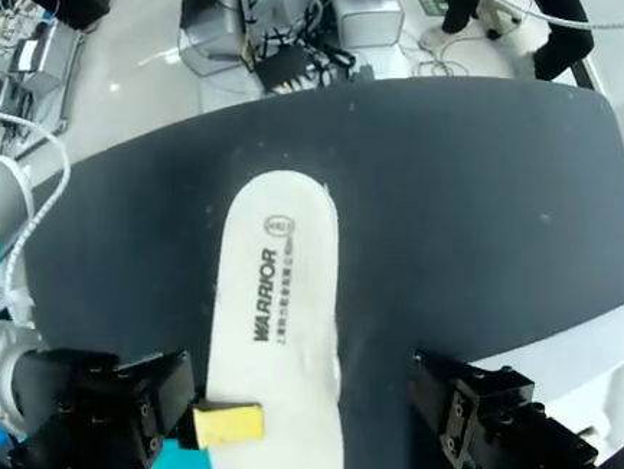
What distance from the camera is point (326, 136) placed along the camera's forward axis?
0.362 m

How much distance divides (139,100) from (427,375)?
61.65 inches

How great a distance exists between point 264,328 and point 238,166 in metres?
0.261

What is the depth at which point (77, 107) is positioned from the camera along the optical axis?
1.248 m

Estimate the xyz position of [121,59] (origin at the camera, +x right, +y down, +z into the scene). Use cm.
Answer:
(-101.9, -97.5, 122.3)

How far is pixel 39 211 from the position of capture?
420 millimetres

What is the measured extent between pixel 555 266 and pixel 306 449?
15.68 inches

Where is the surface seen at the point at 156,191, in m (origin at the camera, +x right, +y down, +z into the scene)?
(-0.217, -0.063, 0.385)

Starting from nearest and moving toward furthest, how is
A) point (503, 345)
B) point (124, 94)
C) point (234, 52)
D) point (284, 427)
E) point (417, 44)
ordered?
point (284, 427) → point (503, 345) → point (234, 52) → point (417, 44) → point (124, 94)

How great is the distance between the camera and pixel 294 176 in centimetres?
17.1

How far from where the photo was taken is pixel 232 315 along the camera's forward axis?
16.2 cm

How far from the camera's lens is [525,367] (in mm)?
294

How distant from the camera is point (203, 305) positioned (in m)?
0.375

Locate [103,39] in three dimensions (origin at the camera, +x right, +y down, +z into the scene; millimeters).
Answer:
(-1255, -1226, 1251)

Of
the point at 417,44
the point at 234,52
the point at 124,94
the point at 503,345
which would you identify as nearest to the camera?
the point at 503,345

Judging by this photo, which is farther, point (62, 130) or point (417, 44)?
point (62, 130)

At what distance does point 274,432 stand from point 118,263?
0.370 m

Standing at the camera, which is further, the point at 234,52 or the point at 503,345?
the point at 234,52

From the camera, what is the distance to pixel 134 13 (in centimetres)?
123.3

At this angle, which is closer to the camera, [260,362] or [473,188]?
[260,362]

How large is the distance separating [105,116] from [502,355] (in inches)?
69.26

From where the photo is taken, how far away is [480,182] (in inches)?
13.43

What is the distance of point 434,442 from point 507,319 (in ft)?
0.669
